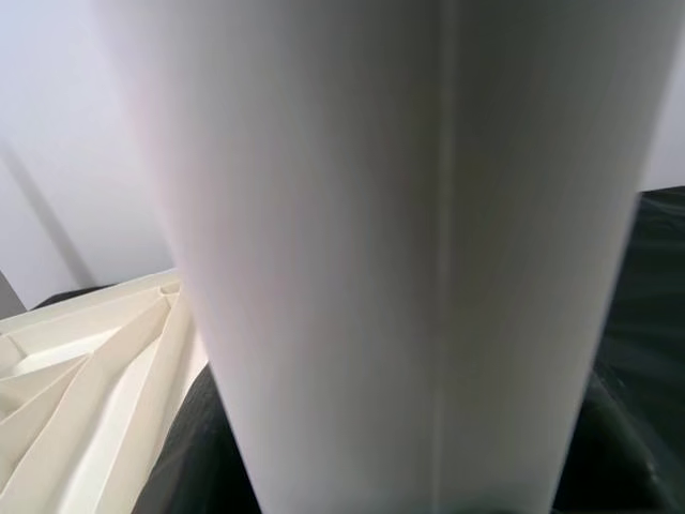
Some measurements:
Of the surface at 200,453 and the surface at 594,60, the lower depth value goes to the surface at 594,60.
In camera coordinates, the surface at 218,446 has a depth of 61 mm.
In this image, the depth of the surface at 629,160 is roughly 44 mm.
